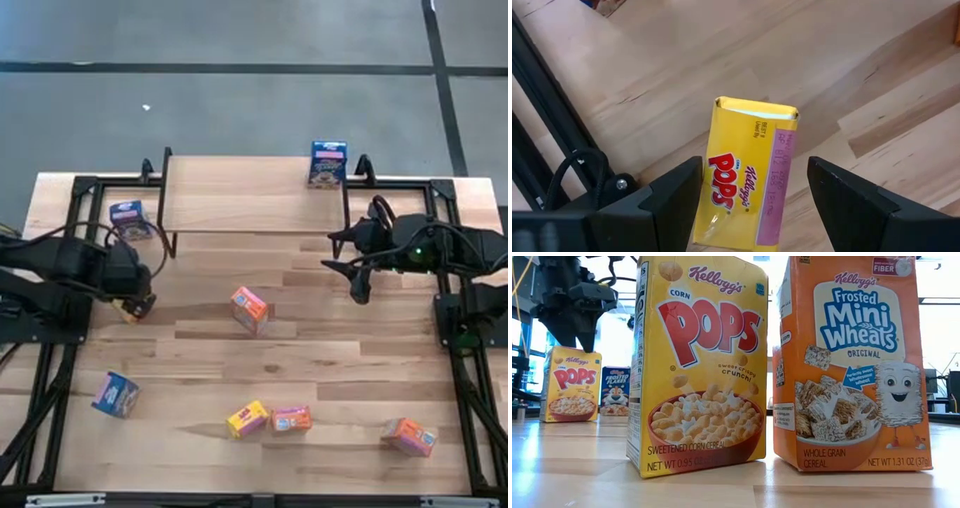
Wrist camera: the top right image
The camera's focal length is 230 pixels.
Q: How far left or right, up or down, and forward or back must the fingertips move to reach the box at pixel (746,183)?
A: 0.2 inches to the left, 0.1 inches down, 0.4 inches back
